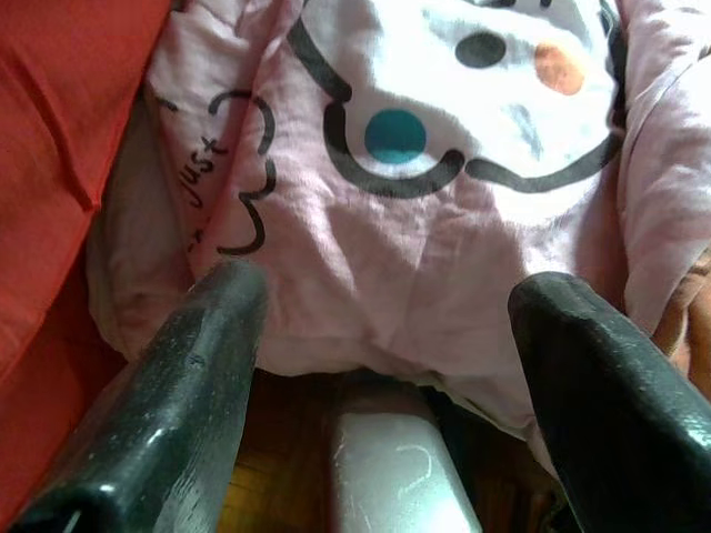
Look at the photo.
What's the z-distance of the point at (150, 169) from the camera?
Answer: Looks like 0.256 m.
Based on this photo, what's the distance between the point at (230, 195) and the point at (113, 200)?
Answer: roughly 0.097 m
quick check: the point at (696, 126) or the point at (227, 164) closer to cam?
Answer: Looks like the point at (696, 126).
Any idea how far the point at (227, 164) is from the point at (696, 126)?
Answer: About 0.218 m apart.
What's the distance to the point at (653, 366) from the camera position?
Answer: Depth: 0.061 m.
